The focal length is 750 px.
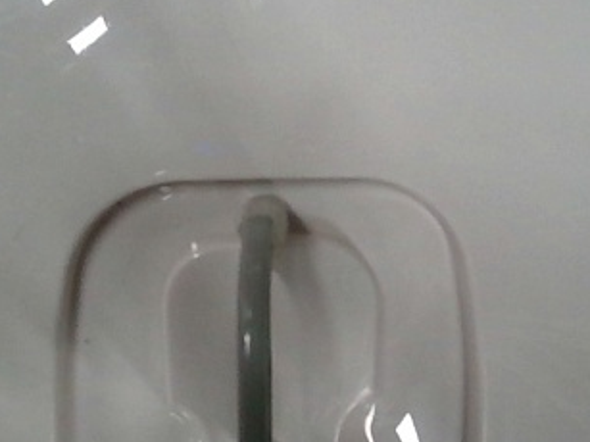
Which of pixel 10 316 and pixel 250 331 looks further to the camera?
pixel 10 316

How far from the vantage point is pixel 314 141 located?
0.175m

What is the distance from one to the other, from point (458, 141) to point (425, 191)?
0.014 m

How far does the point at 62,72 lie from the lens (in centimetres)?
17.1

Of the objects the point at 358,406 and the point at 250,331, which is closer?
the point at 250,331

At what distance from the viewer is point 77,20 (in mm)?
169

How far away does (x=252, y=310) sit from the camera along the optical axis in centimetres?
15.2

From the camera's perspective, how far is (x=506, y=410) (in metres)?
0.188

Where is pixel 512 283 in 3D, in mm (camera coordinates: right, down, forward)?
(54, 16, 184)

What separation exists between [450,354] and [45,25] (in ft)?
0.407

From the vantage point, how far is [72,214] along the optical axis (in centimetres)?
17.6

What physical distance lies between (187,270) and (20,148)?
0.048m

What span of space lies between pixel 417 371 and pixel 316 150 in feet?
0.202

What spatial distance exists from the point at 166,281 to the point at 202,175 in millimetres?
28

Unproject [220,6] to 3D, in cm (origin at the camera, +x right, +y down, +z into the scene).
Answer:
(-1.7, -4.8, 16.8)

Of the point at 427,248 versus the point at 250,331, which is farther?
the point at 427,248

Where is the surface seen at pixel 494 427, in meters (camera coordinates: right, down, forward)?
(0.051, 0.053, 0.189)

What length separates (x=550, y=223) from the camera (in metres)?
0.180

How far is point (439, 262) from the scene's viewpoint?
0.184 meters

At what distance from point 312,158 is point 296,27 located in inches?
1.18

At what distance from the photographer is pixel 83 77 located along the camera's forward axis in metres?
0.171
